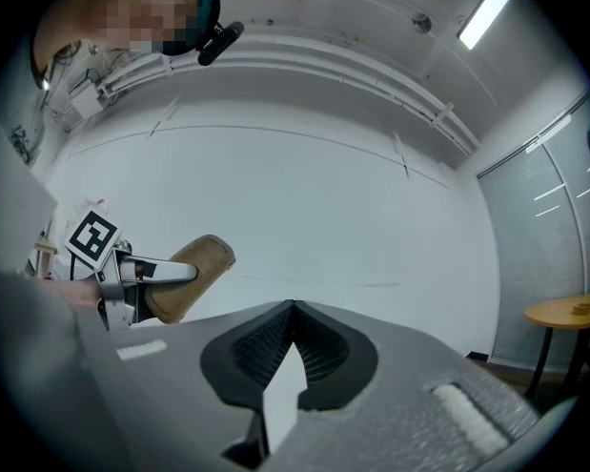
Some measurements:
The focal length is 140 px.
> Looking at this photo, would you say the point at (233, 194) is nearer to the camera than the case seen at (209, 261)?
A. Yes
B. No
B.
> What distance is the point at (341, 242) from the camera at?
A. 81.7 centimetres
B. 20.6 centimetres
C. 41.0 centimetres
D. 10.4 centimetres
A.
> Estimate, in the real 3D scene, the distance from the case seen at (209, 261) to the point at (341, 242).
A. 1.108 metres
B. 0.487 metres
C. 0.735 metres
C.
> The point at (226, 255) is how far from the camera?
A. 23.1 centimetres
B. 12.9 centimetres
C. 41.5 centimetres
A.
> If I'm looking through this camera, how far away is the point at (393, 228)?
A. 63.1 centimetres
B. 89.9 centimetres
B.
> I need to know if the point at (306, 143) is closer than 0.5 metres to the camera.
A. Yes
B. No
B.
